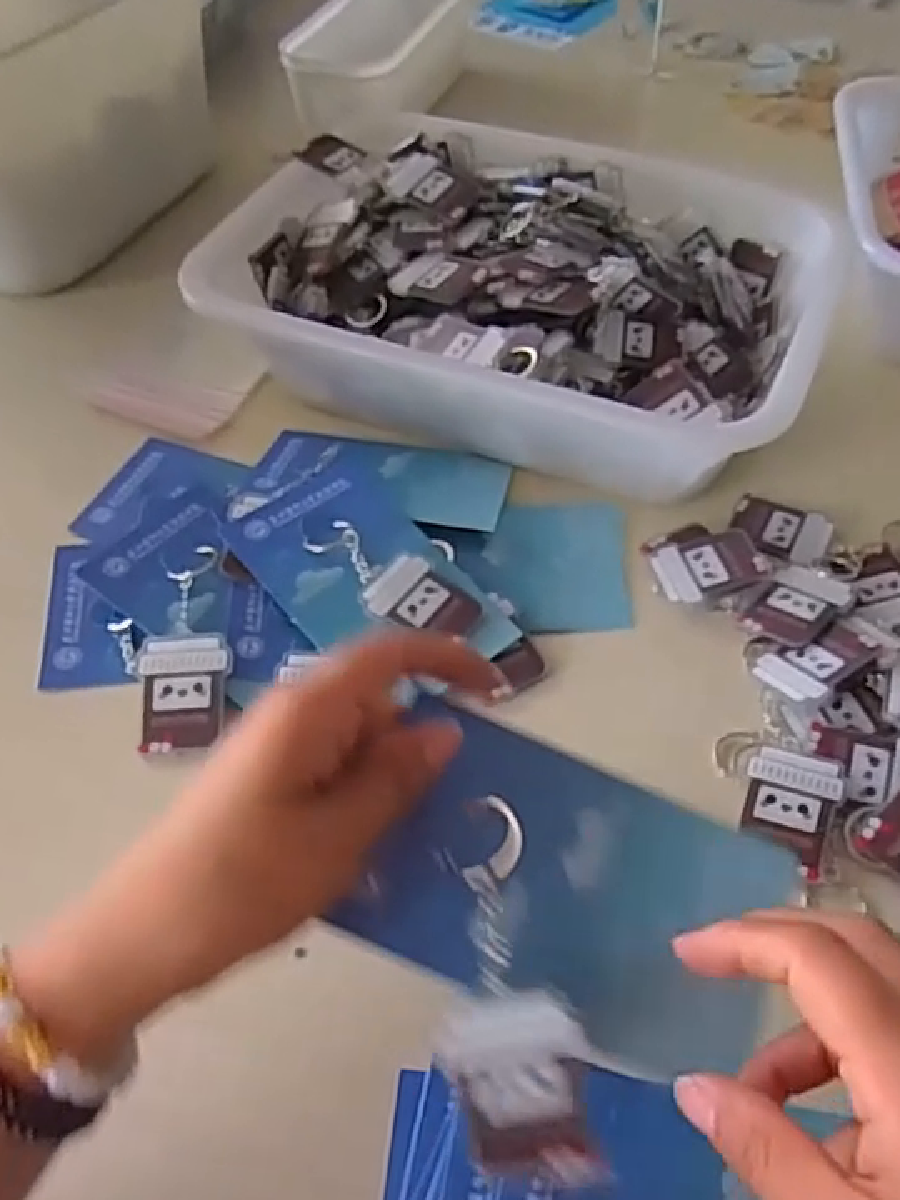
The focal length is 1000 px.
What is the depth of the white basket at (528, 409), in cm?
59.1
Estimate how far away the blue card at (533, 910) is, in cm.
30.0
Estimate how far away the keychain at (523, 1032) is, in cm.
28.4
